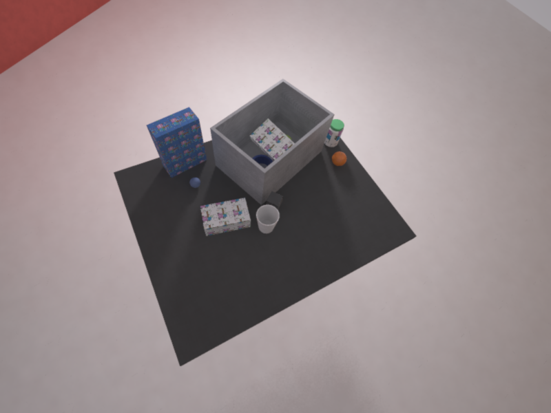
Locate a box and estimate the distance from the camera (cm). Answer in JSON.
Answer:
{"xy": [271, 140], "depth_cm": 115.5}

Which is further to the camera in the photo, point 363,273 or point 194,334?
point 363,273

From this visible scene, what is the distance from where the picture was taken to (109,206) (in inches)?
80.48

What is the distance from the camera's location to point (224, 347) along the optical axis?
169.7 cm

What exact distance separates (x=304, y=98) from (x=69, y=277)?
69.13 inches

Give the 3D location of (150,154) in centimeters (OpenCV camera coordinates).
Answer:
(-97.2, -40.4, 227.6)

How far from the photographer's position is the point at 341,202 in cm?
117.3

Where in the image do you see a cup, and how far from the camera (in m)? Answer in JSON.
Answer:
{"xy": [267, 218], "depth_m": 1.094}

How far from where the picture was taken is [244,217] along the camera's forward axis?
1034mm

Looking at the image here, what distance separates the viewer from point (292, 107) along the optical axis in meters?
1.21

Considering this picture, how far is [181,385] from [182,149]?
1304mm

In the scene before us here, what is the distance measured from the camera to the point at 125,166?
7.237ft

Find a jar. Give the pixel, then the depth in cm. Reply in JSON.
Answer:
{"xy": [334, 133], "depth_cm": 122.0}

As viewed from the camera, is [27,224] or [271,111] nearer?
[271,111]

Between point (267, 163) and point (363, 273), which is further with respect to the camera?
point (363, 273)

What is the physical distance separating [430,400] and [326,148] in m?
1.56

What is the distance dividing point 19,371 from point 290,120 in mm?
1919

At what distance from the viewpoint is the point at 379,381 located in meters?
1.69

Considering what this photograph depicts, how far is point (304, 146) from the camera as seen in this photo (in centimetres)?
107.1

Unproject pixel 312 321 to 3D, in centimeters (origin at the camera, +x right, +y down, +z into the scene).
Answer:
(22.8, 71.0, 181.0)
